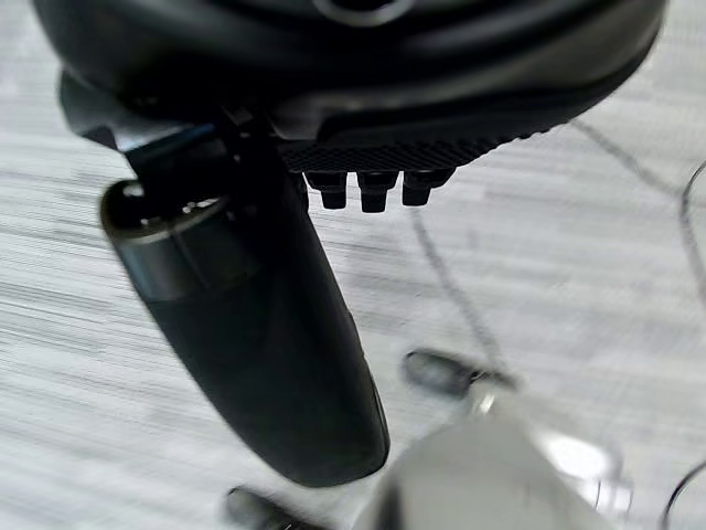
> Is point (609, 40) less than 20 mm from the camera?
No
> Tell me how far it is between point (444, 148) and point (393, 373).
561 mm
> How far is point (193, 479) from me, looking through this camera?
610 mm
